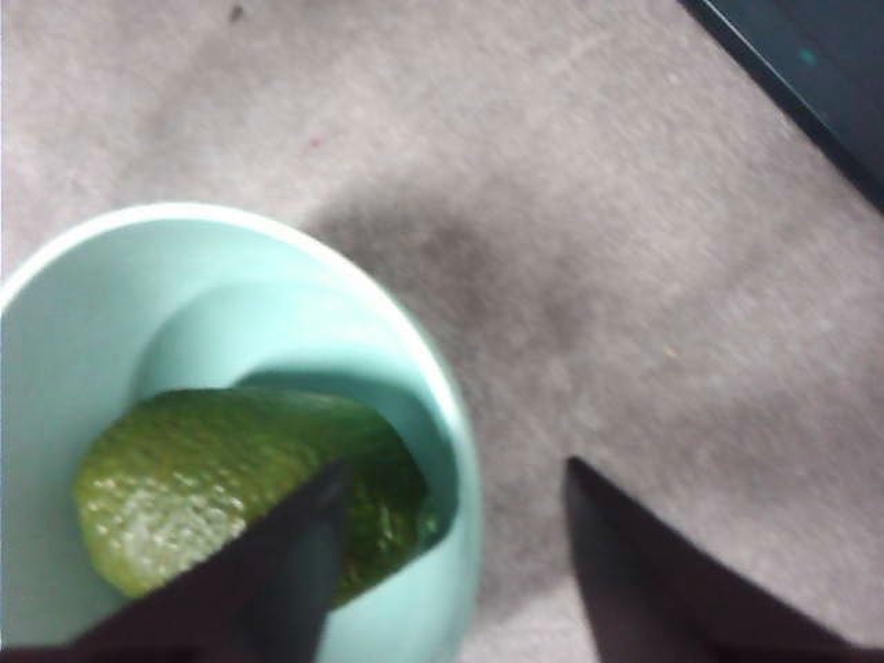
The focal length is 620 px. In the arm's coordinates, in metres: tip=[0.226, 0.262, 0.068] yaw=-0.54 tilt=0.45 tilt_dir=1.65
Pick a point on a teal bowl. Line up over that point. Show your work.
Teal bowl: at (148, 300)
Going straight down, the gripper lands at: (500, 440)
Gap right in the image ≈ -0.075 m
Gap up in the image ≈ 0.036 m
Image right, in the arm's axes = (cos(yaw), sin(yaw)) = (cos(-0.54), sin(-0.54)) = (0.858, -0.514)
Image up, in the arm's axes = (-sin(yaw), cos(yaw)) = (0.514, 0.858)
Move = gap right * image right + gap up * image up = -0.075 * (0.858, -0.514) + 0.036 * (0.514, 0.858) = (-0.046, 0.069) m
Target = tip + move = (0.226, 0.262) + (-0.046, 0.069) = (0.180, 0.331) m
Length of the move = sqrt((-0.046)^2 + 0.069^2) = 0.083 m
Lined up before moving (within 0.02 m)? 0.083 >= 0.02, so no
